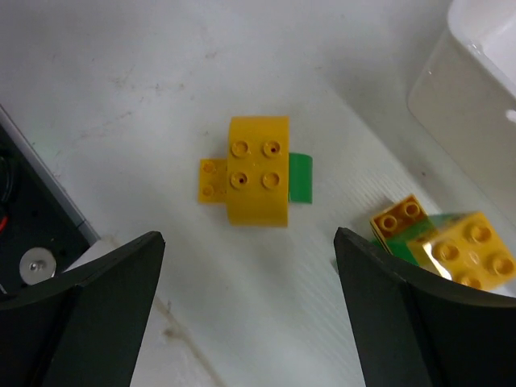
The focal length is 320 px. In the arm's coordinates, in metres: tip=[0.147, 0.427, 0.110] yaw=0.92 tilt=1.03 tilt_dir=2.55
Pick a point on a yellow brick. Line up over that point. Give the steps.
Yellow brick: at (256, 197)
Where the gripper would land: (263, 240)
Offset right in the image ≈ 0.003 m
Offset up in the image ≈ 0.020 m
Image right, in the arm's axes = (cos(yaw), sin(yaw)) = (cos(0.92), sin(0.92)) = (0.606, 0.796)
Image up, in the arm's axes = (-sin(yaw), cos(yaw)) = (-0.796, 0.606)
Move = offset right × image right + offset up × image up = 0.003 × (0.606, 0.796) + 0.020 × (-0.796, 0.606) = (-0.014, 0.015) m
Goal = tip + move = (0.147, 0.427) + (-0.014, 0.015) = (0.133, 0.442) m
Length of the move = √((-0.014)² + 0.015²) = 0.021 m
Lined up to begin with (within 0.02 m)? 0.021 ≥ 0.02, so no
